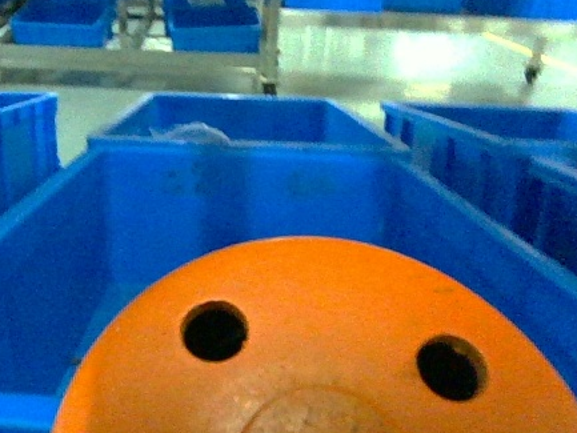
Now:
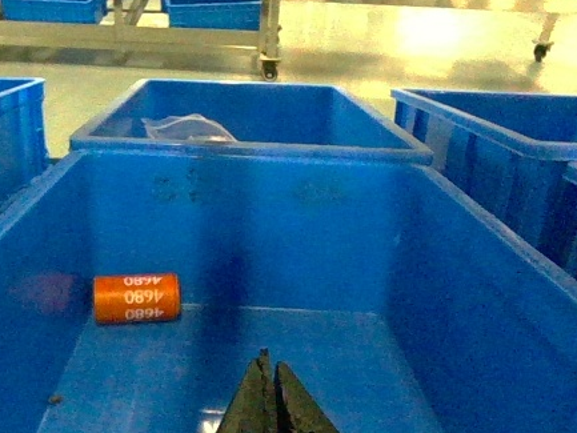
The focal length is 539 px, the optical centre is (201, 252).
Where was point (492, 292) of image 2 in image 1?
[454, 254]
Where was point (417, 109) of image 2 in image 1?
[404, 120]
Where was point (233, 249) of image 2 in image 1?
[234, 236]
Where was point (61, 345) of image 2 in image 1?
[81, 314]
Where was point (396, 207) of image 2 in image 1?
[379, 196]
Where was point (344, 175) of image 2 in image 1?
[332, 167]
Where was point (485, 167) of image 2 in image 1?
[463, 165]
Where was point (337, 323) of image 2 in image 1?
hidden
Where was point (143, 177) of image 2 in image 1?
[153, 170]
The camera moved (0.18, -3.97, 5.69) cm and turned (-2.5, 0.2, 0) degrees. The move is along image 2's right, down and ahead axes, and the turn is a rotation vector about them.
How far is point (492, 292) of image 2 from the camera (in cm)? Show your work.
Match in image 1: (454, 254)
Lens distortion: small
With the camera's turn undone = (454, 254) rotated by (2.5, -0.2, 0) degrees = (452, 230)
Disparity in y = 230 − 292 = -62 px
Pixels from centre = 230 − 252 = -22 px
Depth = (focal length × move down − pixels from centre × move ahead) / disparity = (539 × (-3.97) − (-22) × 5.69) / (-62) = (-2139.83 − (-125.18)) / (-62) = -2014.65 / (-62) = 32.5 cm
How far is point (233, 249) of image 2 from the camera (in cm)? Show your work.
Match in image 1: (234, 236)
Lens distortion: small
With the camera's turn undone = (234, 236) rotated by (2.5, -0.2, 0) degrees = (232, 212)
Disparity in y = 212 − 249 = -37 px
Pixels from centre = 212 − 252 = -40 px
Depth = (focal length × move down − pixels from centre × move ahead) / disparity = (539 × (-3.97) − (-40) × 5.69) / (-37) = (-2139.83 − (-227.6)) / (-37) = -1912.23 / (-37) = 51.7 cm
